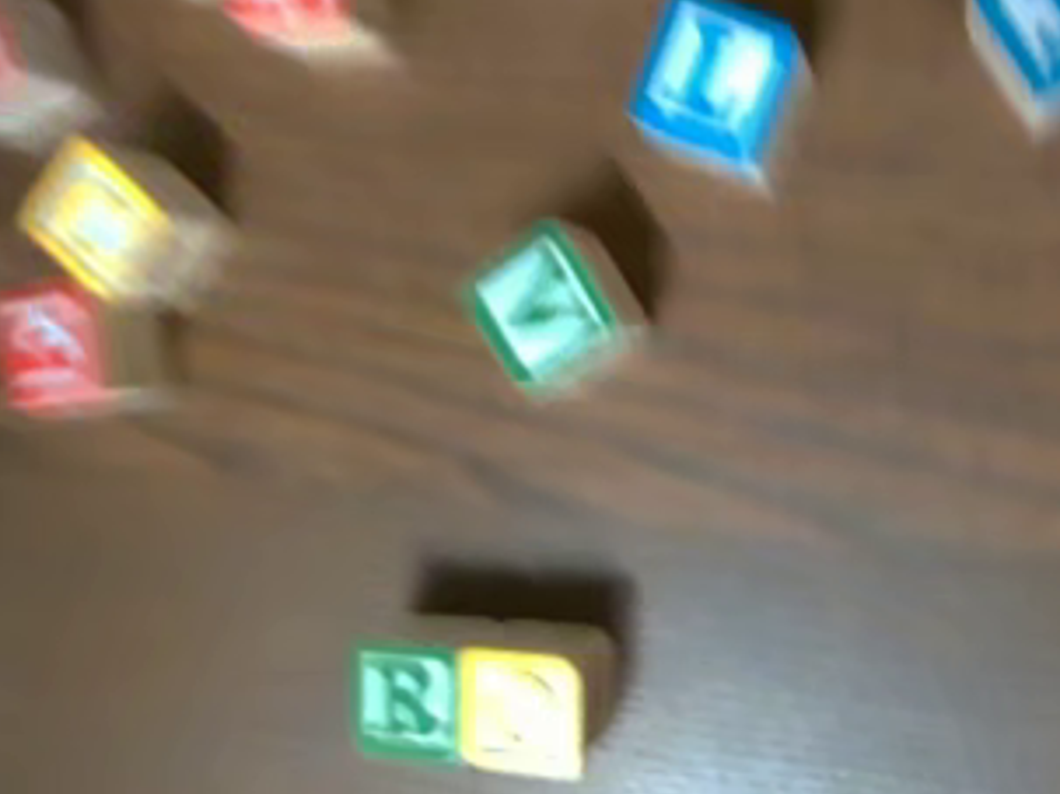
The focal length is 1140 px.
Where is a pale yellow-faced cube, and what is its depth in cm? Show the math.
Pixel: (526, 701)
Edges: (460, 710), (582, 717)
Size in pixels = √((582 - 460)² + (717 - 710)²) = 122 px
Actual size ≈ 3.1 cm
Distance = focal length · actual size / size in pixels = 1140 · 3.1 / 122 = 29.0 cm
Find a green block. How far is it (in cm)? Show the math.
Pixel: (407, 676)
Edges: (405, 645), (405, 760)
Size in pixels = 760 - 645 = 115 px
Actual size ≈ 3.0 cm
Distance = focal length · actual size / size in pixels = 1140 · 3.0 / 115 = 29.7 cm
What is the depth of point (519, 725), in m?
0.280
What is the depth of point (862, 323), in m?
0.278
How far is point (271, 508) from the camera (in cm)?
32.2
